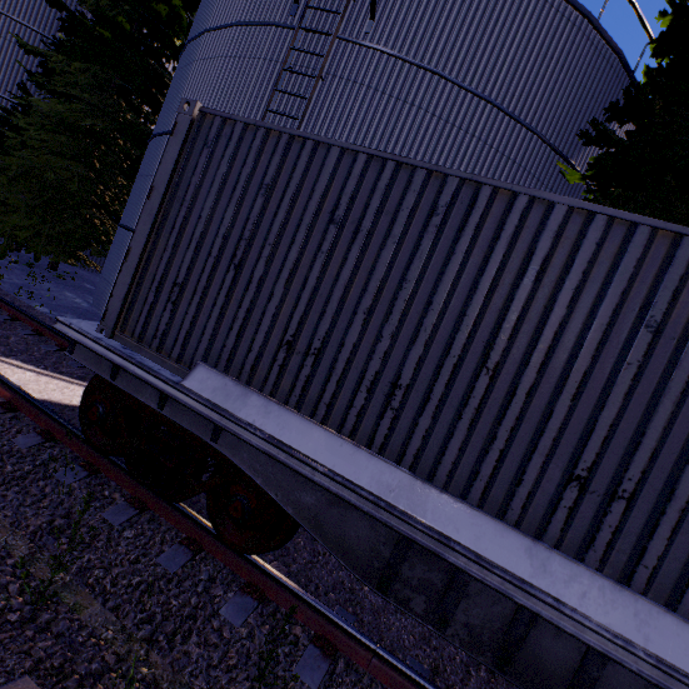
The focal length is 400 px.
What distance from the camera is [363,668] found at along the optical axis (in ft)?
10.9

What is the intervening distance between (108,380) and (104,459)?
0.99 metres

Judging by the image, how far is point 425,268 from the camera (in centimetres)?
330

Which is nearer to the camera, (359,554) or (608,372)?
(608,372)

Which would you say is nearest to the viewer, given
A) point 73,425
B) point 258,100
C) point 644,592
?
point 644,592

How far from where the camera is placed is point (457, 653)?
3972 millimetres

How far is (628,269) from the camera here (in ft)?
9.18

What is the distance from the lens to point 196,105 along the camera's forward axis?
417cm

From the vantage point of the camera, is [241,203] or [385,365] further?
[241,203]

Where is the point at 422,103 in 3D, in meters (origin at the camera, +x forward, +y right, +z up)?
(9.59, 1.85, 5.75)

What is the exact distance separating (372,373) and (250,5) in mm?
12194

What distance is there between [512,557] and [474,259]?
220 cm

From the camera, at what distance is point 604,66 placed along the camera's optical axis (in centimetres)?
1056

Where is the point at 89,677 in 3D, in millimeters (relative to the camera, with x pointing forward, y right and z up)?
(2562, -1644, -2144)

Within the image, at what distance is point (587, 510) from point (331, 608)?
2.54 m

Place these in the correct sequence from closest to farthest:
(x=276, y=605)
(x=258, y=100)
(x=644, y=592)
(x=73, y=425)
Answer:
(x=644, y=592) < (x=276, y=605) < (x=73, y=425) < (x=258, y=100)

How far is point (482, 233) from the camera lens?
125 inches

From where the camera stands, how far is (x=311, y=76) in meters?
9.47

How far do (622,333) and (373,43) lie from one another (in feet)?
32.4

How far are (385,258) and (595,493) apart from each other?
7.70 ft

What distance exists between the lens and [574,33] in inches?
393

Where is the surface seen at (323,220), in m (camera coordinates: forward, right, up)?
(3.66, -0.19, 1.13)

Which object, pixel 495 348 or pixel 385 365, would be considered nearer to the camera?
pixel 495 348
